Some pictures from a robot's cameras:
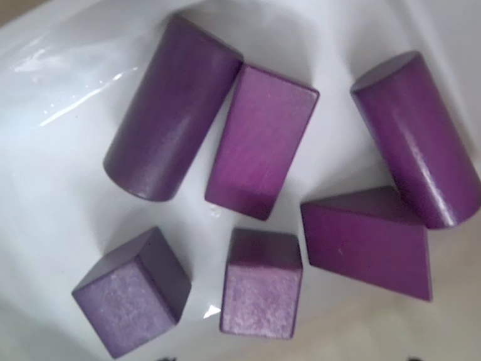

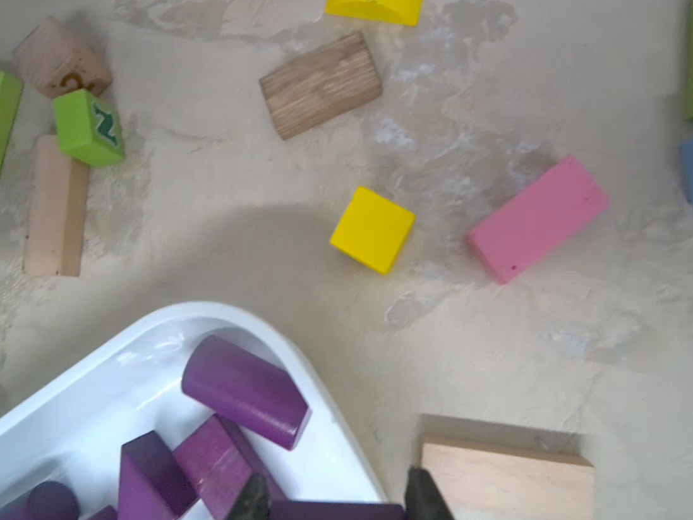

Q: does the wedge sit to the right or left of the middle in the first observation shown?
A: right
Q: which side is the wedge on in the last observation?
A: left
